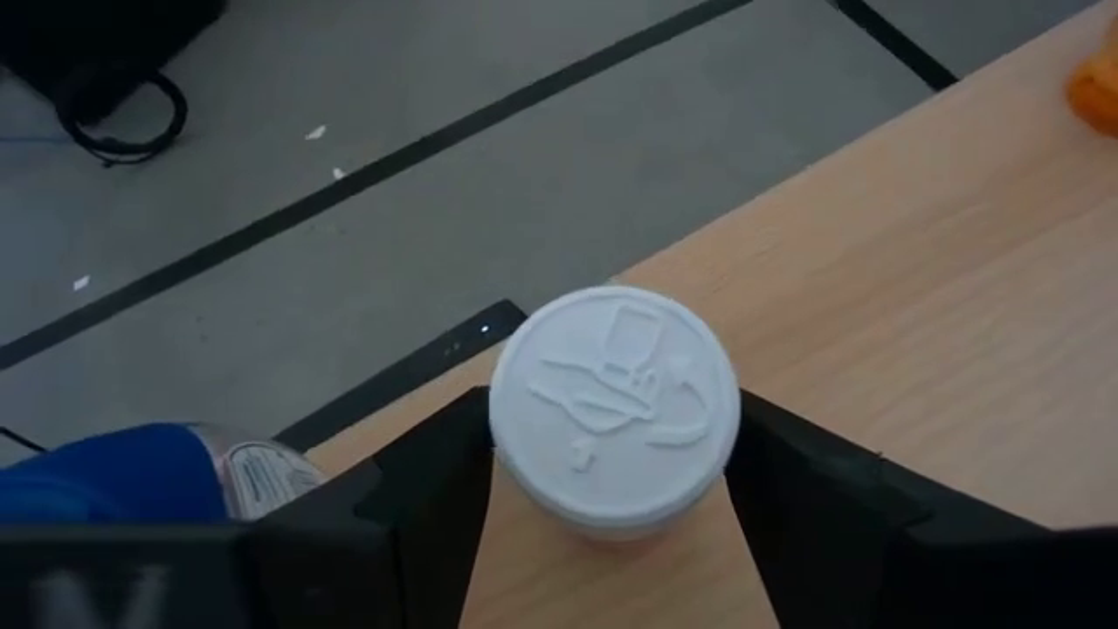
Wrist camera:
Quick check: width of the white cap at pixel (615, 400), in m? approximately 0.040 metres
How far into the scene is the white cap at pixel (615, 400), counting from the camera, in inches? approximately 3.6 inches
